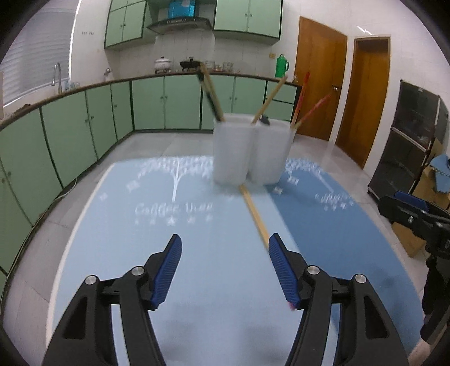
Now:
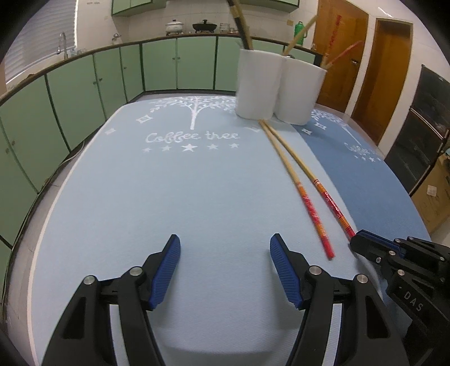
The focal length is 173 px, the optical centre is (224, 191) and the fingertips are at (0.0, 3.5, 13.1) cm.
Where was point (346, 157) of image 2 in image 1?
[315, 211]
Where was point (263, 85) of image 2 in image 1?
[235, 154]
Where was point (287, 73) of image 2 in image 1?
[258, 141]
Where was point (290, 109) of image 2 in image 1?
[262, 171]
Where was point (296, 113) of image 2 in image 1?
[268, 174]
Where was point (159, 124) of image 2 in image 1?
[146, 192]
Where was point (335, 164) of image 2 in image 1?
[301, 224]
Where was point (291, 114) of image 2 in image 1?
[263, 176]
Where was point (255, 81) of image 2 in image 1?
[228, 152]
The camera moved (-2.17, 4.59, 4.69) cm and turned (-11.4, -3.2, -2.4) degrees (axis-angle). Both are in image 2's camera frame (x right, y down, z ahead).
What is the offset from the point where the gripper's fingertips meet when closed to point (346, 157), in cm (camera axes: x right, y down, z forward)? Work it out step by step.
Same point in image 1: (315, 211)
Lens distortion: too large to triangulate
Depth ≈ 23.4 cm
Right of the camera ≈ 20.5 cm
Down from the camera ≈ -5.7 cm
From the fingertips = (right, down, depth) - fingertips = (20.5, -5.7, 23.4) - (0.0, 3.5, 13.1) = (20.5, -9.2, 10.3) cm
Between the fingers? no
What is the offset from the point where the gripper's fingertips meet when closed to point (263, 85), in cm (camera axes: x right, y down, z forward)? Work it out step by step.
Same point in image 1: (235, 154)
Lens distortion: too large to triangulate
Depth ≈ 22.7 cm
Right of the camera ≈ 6.0 cm
Down from the camera ≈ -16.5 cm
From the fingertips = (right, down, depth) - fingertips = (6.0, -16.5, 22.7) - (0.0, 3.5, 13.1) = (6.0, -20.0, 9.6) cm
Between the fingers? no
